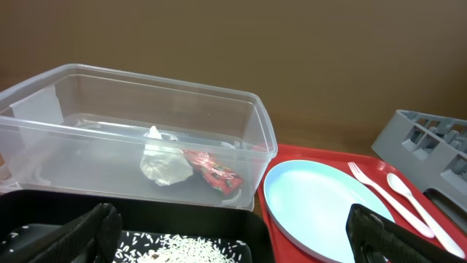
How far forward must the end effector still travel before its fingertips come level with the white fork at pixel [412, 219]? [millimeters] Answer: 188 mm
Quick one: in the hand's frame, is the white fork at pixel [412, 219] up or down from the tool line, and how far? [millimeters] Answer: 199 mm down
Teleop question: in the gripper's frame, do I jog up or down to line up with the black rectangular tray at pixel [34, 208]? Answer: down
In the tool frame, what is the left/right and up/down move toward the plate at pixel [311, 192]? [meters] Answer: 0.123 m to the right, then 0.177 m down
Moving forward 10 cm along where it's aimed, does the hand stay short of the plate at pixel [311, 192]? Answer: yes
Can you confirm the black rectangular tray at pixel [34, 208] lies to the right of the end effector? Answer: no
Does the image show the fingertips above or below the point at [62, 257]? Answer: above
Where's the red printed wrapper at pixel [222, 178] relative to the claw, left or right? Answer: left
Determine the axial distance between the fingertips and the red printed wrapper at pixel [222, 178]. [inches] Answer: 6.1 in
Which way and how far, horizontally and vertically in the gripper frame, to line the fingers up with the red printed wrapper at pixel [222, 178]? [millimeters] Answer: 13 mm to the left, then 100 mm down
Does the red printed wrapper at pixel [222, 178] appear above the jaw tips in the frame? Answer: yes
